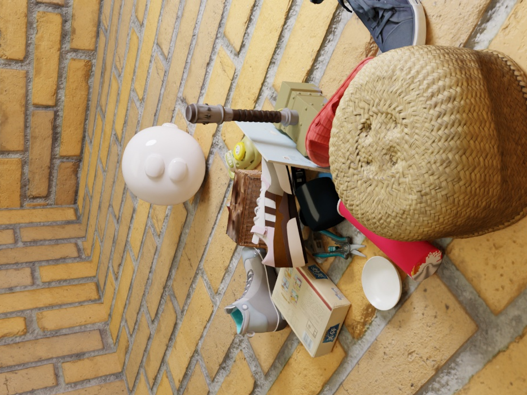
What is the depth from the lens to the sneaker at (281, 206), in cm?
118.1
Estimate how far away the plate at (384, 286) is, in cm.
100.2
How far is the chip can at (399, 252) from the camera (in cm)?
96.0
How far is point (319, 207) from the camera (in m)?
1.08
